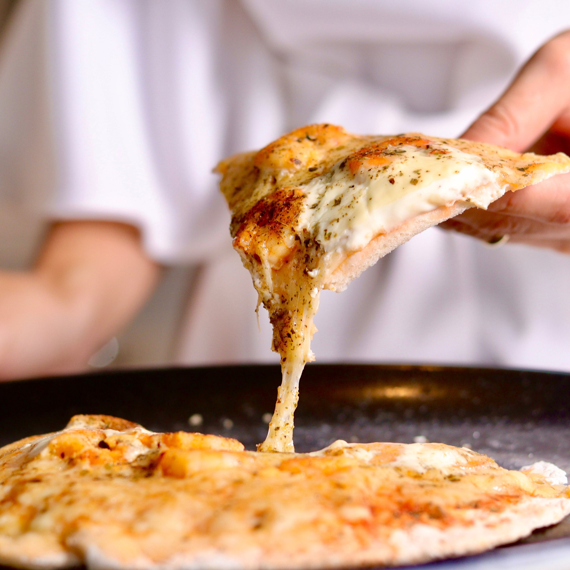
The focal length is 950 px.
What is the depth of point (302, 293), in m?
0.37
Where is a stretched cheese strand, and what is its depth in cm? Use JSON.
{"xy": [292, 365], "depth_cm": 37.9}
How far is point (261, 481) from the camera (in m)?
0.33
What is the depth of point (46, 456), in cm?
35.4
